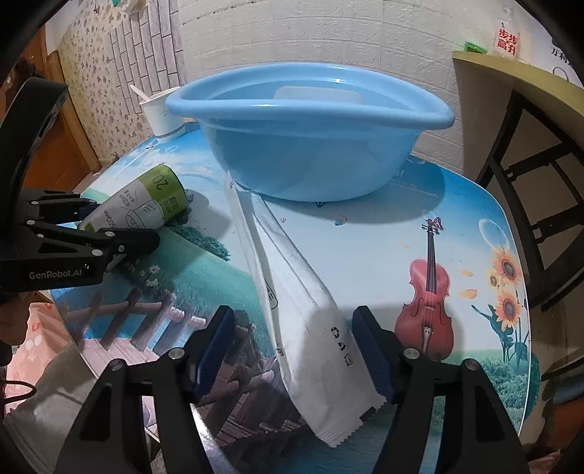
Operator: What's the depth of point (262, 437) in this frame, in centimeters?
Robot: approx. 8.3 cm
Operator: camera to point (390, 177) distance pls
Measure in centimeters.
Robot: approx. 16.8 cm
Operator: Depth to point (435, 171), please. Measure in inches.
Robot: approx. 8.9 in
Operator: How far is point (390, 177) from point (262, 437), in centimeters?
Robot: approx. 20.3 cm
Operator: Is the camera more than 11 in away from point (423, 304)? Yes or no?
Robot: no
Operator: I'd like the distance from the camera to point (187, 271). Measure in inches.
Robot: approx. 5.7 in
